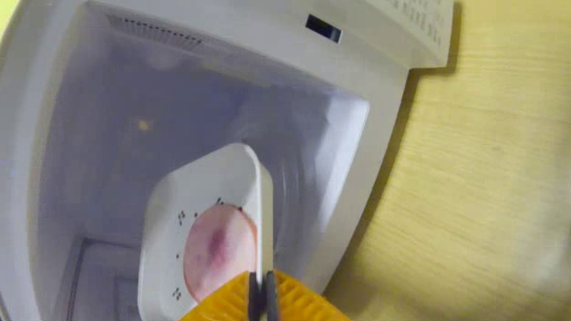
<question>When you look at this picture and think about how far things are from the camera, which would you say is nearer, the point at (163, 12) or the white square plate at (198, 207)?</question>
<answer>The point at (163, 12)</answer>
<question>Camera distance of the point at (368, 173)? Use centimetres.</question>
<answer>19.6 cm</answer>
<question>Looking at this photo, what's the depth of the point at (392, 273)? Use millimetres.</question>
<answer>182 mm</answer>
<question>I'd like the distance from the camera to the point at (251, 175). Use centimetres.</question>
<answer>15.8 cm</answer>
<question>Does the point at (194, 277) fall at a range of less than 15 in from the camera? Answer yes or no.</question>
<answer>Yes</answer>
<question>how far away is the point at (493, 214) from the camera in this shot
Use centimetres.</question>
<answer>13.6 cm</answer>
